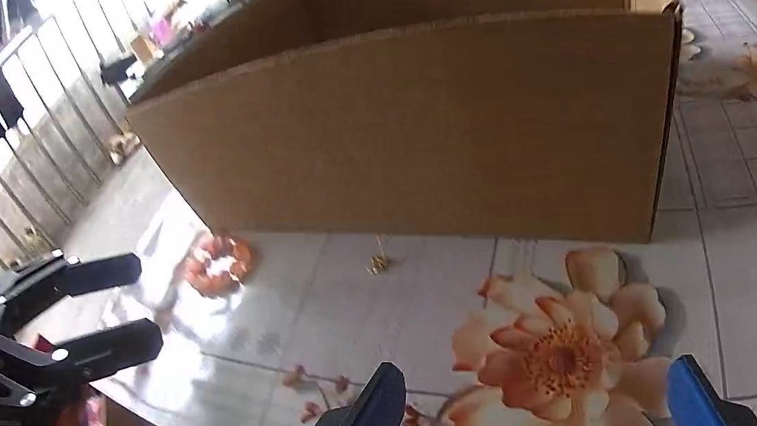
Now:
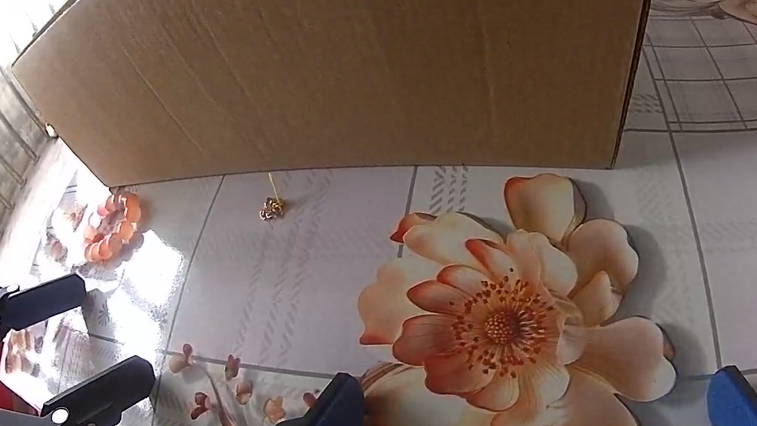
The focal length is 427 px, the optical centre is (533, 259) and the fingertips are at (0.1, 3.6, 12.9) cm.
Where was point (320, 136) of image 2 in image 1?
[415, 210]
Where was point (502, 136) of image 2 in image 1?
[562, 218]
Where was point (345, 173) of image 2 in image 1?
[437, 240]
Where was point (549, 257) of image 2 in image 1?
[597, 310]
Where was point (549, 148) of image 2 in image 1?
[599, 228]
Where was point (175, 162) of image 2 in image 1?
[285, 217]
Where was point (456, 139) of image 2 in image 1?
[526, 219]
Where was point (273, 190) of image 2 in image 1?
[379, 250]
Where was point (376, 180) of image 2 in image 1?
[464, 248]
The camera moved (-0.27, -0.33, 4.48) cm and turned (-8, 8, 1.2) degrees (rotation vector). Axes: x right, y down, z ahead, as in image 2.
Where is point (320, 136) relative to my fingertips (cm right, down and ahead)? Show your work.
In image 1: (415, 210)
Lens distortion: too large to triangulate
Depth: about 13.7 cm
Right of the camera: about -7.7 cm
Down from the camera: about -4.5 cm
From the fingertips = (right, down, depth) - fingertips = (-7.7, -4.5, 13.7) - (0.1, 3.6, 12.9) = (-7.8, -8.1, 0.8) cm
Between the fingers? no
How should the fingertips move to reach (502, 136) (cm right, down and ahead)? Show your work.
In image 1: (562, 218)
Lens distortion: too large to triangulate
Depth: about 13.8 cm
Right of the camera = (x - centre x) * depth / focal length = (502 - 533) * 13.8 / 427 = -1.0 cm
Down from the camera = (y - centre y) * depth / focal length = (136 - 259) * 13.8 / 427 = -4.0 cm
From the fingertips = (right, down, depth) - fingertips = (-1.0, -4.0, 13.8) - (0.1, 3.6, 12.9) = (-1.1, -7.6, 0.9) cm
Between the fingers? no
